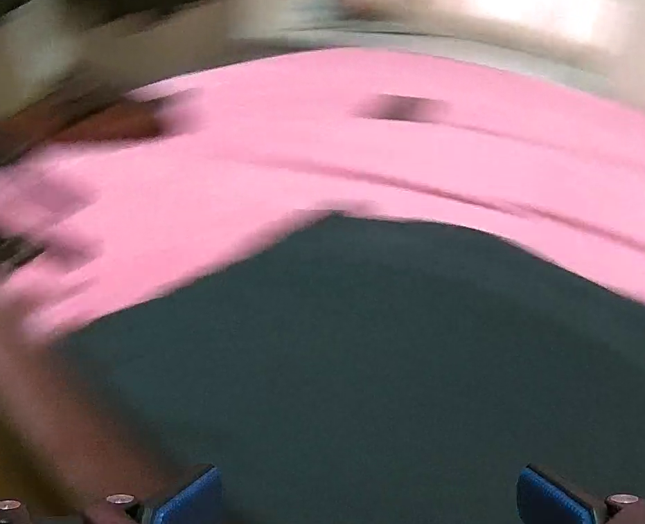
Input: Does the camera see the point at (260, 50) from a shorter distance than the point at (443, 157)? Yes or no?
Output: no
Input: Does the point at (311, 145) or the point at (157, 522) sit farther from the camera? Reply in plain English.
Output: The point at (311, 145) is more distant.
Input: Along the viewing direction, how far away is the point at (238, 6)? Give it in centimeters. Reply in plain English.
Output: Somewhere near 190.1 cm.
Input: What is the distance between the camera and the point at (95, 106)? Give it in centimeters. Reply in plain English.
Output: I'd estimate 83.5 cm.
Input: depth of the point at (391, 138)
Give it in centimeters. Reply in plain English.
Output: 73.2 cm.
